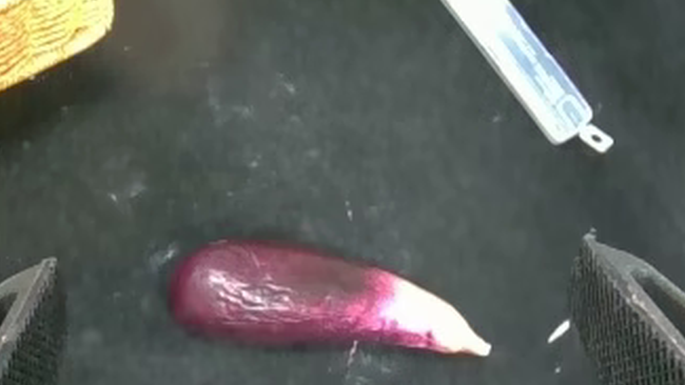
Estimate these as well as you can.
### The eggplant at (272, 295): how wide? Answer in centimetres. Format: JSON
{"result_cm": 3.9}

